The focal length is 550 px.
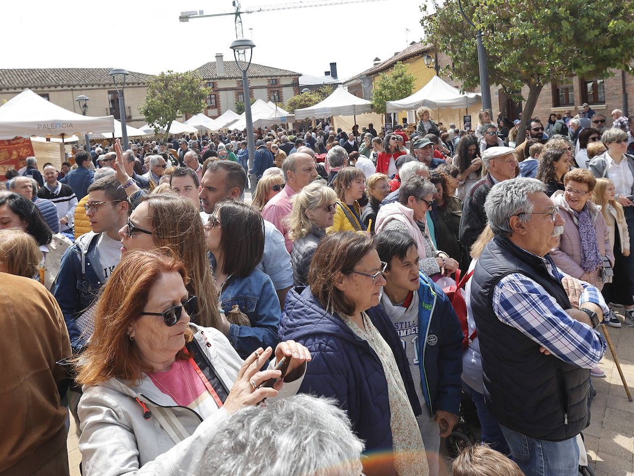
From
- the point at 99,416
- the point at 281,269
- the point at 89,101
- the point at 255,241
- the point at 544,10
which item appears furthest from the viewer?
the point at 89,101

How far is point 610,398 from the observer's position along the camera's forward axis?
4.33 metres

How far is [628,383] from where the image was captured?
14.8 feet

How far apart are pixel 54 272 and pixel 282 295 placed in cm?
184

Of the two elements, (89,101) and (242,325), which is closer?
(242,325)

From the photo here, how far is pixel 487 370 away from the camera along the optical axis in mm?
2699

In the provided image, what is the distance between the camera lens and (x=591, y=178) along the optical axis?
15.4ft

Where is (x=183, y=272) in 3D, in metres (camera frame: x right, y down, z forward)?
(-0.50, 0.13, 2.10)

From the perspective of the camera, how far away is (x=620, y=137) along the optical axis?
6.22m

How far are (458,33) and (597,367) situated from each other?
12.2m

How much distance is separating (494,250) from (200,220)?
143 centimetres

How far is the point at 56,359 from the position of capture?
8.20ft

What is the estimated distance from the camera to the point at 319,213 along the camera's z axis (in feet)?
12.9

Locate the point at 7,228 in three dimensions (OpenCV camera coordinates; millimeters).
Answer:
(-1895, -55, 3465)

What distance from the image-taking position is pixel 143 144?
2498cm

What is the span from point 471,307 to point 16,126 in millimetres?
10729

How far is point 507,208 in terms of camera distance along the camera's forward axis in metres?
2.65

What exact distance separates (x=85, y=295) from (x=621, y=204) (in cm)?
559

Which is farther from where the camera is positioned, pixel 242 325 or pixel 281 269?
pixel 281 269

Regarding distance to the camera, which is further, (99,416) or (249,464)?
(99,416)

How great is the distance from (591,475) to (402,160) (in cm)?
576

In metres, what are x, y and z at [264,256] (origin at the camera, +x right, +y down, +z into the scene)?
(-0.32, 0.11, 3.41)

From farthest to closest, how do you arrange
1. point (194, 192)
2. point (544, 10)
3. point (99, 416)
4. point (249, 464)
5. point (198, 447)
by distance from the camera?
point (544, 10), point (194, 192), point (99, 416), point (198, 447), point (249, 464)
